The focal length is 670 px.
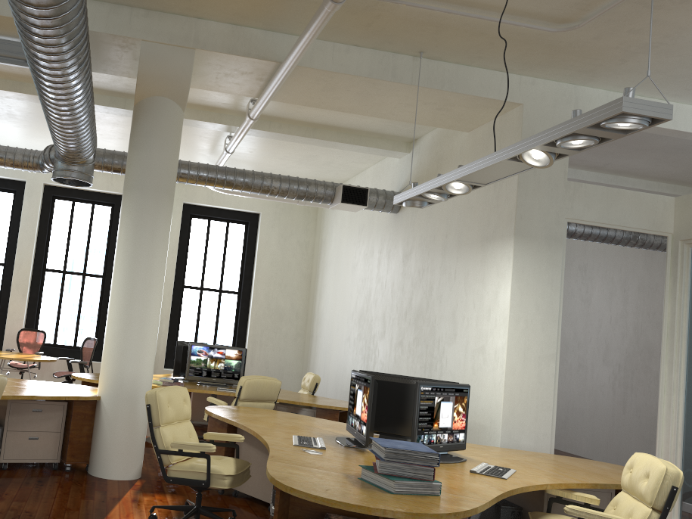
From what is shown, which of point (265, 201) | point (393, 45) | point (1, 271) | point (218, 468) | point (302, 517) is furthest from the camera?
point (1, 271)

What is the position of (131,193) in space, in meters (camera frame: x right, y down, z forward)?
(-2.06, -0.65, 6.29)

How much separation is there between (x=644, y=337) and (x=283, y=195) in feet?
21.6

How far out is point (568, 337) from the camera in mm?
13810

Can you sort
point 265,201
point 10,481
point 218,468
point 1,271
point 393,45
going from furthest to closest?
point 1,271 → point 265,201 → point 393,45 → point 10,481 → point 218,468

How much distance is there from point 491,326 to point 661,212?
2.15 m

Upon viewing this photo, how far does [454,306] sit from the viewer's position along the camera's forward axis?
321 inches

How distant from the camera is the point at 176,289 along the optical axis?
12935 millimetres

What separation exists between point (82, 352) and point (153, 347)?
4.81 m

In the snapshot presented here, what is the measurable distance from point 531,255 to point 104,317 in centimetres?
833

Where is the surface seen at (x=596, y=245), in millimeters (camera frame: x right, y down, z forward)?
(4465, -250, 13456)

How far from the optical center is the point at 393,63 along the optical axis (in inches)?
274

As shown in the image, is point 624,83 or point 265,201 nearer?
point 624,83

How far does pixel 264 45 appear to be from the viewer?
21.4 feet

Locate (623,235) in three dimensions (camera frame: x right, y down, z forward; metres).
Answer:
(4.05, -0.35, 11.10)

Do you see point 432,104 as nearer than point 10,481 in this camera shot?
No

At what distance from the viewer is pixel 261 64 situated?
21.7 feet

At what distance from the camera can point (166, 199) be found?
21.0 ft

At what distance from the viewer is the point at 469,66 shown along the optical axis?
724 centimetres

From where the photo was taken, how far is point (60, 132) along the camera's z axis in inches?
254

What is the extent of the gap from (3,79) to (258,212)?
6.17m

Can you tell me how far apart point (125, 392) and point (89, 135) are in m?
2.85
